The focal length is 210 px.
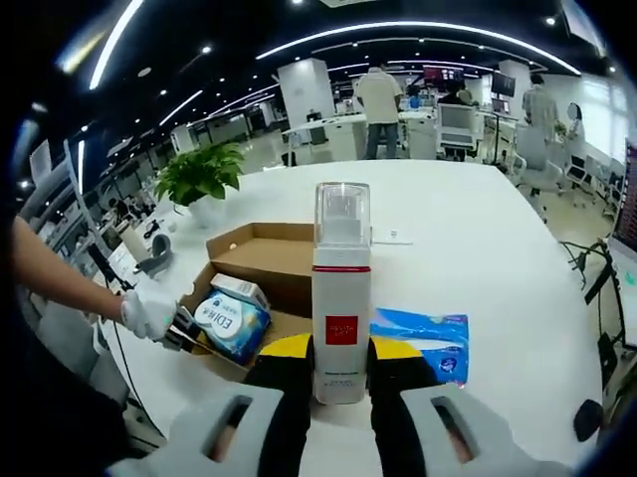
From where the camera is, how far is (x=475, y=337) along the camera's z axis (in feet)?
0.81

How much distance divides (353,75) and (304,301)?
649.7 centimetres

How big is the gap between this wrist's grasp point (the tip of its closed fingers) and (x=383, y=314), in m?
0.15

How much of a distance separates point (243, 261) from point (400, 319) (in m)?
0.28

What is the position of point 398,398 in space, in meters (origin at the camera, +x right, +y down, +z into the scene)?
(0.022, 0.054, 0.055)

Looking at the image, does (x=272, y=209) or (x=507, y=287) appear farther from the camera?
(x=272, y=209)

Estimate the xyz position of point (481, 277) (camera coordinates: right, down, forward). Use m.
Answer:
(0.282, 0.067, 0.330)

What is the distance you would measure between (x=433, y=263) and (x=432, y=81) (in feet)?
10.16

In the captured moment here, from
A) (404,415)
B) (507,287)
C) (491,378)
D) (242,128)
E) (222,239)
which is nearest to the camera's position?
(404,415)

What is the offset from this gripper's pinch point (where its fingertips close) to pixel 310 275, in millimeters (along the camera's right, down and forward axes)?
(-47, -8, 169)

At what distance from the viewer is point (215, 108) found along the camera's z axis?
4.58 metres

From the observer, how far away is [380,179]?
0.74m

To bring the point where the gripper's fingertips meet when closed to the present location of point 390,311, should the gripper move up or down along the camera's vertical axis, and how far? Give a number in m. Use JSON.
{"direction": "down", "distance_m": 0.036}

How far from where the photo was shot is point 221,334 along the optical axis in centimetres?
26.8

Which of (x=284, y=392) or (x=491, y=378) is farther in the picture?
(x=491, y=378)

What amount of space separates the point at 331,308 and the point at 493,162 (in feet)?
11.82

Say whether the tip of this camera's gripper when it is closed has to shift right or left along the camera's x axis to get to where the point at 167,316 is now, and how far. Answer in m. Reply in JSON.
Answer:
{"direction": "left", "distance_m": 0.227}

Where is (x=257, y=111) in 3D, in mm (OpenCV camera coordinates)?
(-2296, -3893, 5022)

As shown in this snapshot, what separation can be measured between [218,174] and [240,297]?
1.761ft

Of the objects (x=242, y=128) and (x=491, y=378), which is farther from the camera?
(x=242, y=128)

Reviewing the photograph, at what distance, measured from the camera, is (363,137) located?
295.8 centimetres

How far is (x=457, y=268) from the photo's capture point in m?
0.36

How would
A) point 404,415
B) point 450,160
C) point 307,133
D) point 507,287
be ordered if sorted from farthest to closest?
1. point 307,133
2. point 450,160
3. point 507,287
4. point 404,415

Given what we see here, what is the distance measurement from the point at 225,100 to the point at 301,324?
6.82 metres

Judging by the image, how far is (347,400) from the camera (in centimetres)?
9.0

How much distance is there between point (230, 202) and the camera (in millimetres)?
868

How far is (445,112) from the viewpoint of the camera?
1.80 metres
